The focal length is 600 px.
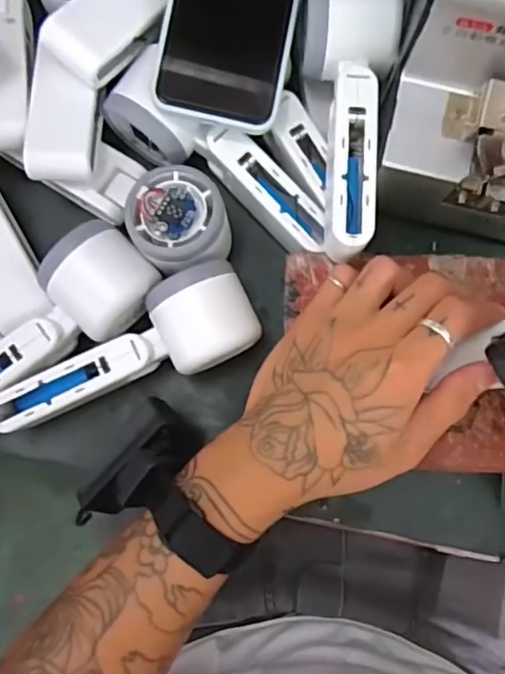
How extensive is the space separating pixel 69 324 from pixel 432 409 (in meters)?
0.218

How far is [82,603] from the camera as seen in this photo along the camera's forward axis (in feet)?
1.044

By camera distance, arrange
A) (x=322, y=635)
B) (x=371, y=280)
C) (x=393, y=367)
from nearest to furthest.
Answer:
1. (x=393, y=367)
2. (x=371, y=280)
3. (x=322, y=635)

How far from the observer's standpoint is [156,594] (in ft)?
1.005

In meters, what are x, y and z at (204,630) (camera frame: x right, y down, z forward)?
(-0.040, 0.243, 0.490)

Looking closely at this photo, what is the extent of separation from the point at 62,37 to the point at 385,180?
209 millimetres

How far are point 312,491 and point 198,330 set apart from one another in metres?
0.114

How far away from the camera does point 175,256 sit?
0.349 metres

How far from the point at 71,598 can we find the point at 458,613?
1.110 ft

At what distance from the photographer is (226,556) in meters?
0.297

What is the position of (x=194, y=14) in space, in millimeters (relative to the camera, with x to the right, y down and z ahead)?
(-55, -304, 574)

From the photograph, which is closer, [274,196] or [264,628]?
[274,196]

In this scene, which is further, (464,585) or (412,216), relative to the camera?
(464,585)

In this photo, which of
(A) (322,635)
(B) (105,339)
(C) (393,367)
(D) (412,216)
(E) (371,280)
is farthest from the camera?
(A) (322,635)

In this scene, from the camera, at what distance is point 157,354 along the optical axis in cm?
36.2

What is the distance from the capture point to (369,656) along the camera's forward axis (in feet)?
1.520

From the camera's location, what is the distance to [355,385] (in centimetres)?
29.8

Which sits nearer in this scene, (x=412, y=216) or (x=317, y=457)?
(x=317, y=457)

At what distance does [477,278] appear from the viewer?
1.193 feet

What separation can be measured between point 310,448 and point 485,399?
123 mm

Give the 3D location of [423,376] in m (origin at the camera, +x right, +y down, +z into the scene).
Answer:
(0.087, 0.020, 0.301)

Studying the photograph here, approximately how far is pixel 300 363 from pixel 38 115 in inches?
8.48

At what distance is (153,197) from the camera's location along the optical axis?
0.362m
